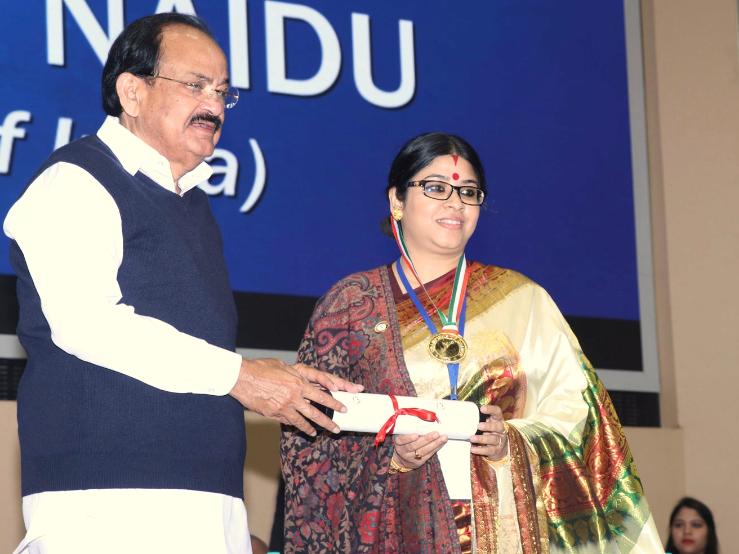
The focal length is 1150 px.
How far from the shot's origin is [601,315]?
5.70 metres

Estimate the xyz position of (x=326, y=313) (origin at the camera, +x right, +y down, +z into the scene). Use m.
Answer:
(-0.09, 0.08, 2.54)

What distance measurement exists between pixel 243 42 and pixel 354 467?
305cm

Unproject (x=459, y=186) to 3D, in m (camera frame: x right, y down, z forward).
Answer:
(0.20, -0.20, 2.54)

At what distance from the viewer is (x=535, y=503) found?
92.8 inches

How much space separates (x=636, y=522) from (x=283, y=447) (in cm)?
77

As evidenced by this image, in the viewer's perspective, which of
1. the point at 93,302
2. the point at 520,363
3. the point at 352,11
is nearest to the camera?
the point at 93,302

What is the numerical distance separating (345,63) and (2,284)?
1.84m

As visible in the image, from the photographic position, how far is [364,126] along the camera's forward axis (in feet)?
17.3

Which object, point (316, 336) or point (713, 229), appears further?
point (713, 229)

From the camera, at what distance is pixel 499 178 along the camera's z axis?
5531mm

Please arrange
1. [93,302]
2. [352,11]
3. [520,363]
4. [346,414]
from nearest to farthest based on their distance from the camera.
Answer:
[93,302] → [346,414] → [520,363] → [352,11]

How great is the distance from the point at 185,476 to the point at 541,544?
0.91 m

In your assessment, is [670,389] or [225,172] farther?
[670,389]

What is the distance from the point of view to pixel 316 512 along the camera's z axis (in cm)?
239

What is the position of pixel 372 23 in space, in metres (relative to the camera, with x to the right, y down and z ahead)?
(0.01, -1.19, 5.38)

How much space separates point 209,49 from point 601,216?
4041 mm

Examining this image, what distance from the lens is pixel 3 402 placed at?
4550 mm

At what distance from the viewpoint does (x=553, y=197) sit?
5.65 metres

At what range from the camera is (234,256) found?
16.1 ft

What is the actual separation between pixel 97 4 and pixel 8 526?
215cm

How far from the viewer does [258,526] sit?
4.94 m

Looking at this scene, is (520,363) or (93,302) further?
(520,363)
